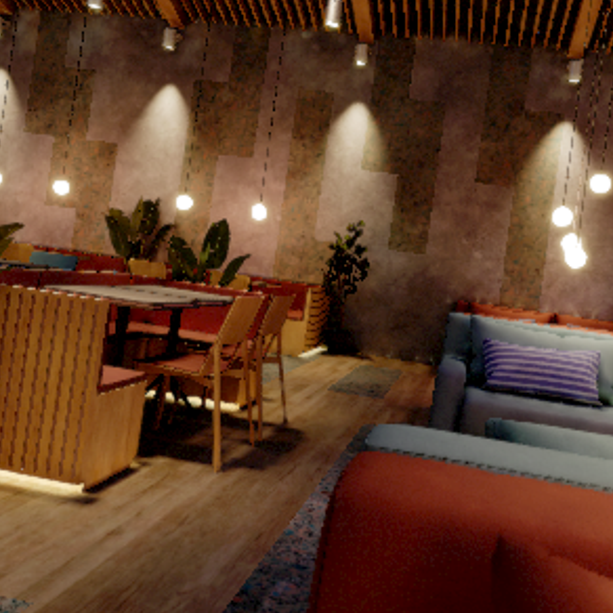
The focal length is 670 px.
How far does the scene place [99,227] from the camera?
9.70m

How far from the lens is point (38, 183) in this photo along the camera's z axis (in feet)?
32.5

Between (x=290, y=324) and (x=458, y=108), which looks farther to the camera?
(x=458, y=108)

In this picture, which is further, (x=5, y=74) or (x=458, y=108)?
(x=5, y=74)

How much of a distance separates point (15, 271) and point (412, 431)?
145 inches

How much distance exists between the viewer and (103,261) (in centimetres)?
957

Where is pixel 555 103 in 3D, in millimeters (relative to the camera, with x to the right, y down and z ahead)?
(3173, -2588, 8165)

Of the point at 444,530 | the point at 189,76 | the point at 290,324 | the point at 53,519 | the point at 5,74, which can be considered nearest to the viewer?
the point at 444,530

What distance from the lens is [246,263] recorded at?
30.2 ft

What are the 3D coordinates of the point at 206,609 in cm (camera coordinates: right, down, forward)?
(-29, 89, 209)

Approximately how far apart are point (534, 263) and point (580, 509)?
8157mm

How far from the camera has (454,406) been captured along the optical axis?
363 cm

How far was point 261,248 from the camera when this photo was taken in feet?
30.0

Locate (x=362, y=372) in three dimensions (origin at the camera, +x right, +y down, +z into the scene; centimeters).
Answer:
(62, 68, 720)

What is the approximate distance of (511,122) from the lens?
27.2 ft

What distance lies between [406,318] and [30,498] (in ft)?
21.0

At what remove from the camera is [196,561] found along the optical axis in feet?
7.86

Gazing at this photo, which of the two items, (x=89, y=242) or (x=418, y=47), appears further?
(x=89, y=242)

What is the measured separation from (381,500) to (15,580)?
1.90 metres

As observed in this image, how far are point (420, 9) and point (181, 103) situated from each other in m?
3.51

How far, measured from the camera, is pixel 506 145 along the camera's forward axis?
27.3 feet

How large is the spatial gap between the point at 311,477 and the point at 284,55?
7.00 m

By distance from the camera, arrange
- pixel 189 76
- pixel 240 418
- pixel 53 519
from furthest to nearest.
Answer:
pixel 189 76, pixel 240 418, pixel 53 519
